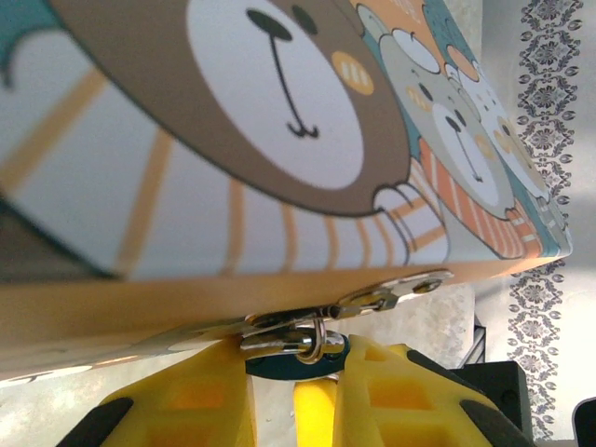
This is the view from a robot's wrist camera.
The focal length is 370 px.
The bear-printed tin at (279, 139) sits 4.8 cm from the camera.
As the crow flies, the bear-printed tin at (279, 139) to the tiny blue padlock at (277, 367) is 5.8 cm.
The range from the camera to the tiny blue padlock at (277, 367) is 8.5 cm.
The estimated depth of point (377, 157) from the camera is 6.0 cm.
Looking through the camera, point (257, 214) is about 4.1 cm away.
The additional distance from the camera to point (484, 373), beyond point (406, 182), is 9.9 cm.
Measured from the camera, point (355, 346) is 8.6 cm away.
